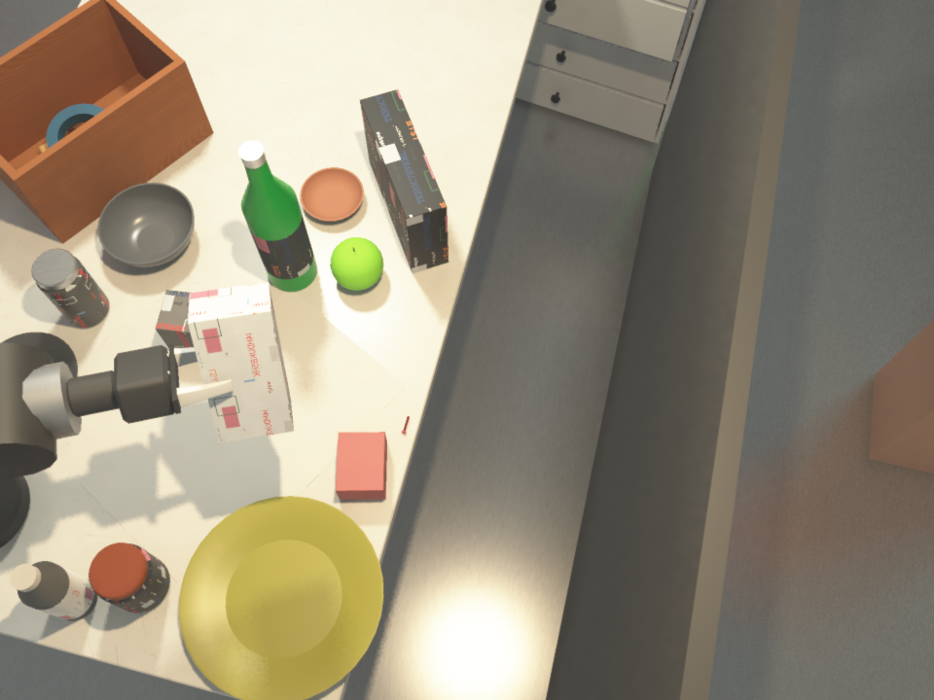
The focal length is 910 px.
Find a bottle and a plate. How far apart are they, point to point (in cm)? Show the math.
Bottle: pixel (53, 590), depth ≈ 108.6 cm
Plate: pixel (281, 599), depth ≈ 119.5 cm
Difference across the image ≈ 25.2 cm
Depth difference = 119.5 - 108.6 = 10.9 cm
Distance = √(difference across the image² + depth difference²) = √(25.2² + 10.9²) = 27.5 cm
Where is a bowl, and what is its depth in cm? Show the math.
Pixel: (147, 225)
Opposite edges: (98, 225), (194, 225)
Size in pixels = 194 - 98 = 96 px
Real size ≈ 14.0 cm
Depth = focal length × real size / size in pixels = 910 × 14.0 / 96 = 132.7 cm
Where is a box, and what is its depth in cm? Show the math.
Pixel: (241, 359)
Opposite edges: (225, 288), (254, 437)
Size in pixels = √((254 - 225)² + (437 - 288)²) = 152 px
Real size ≈ 17.6 cm
Depth = focal length × real size / size in pixels = 910 × 17.6 / 152 = 105.4 cm
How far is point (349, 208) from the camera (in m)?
1.44
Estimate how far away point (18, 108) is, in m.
1.43
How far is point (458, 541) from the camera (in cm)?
217.2
